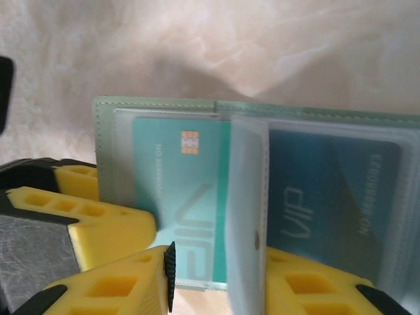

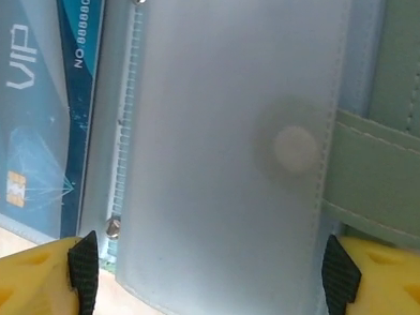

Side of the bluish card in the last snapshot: left.
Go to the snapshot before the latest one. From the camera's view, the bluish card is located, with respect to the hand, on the right.
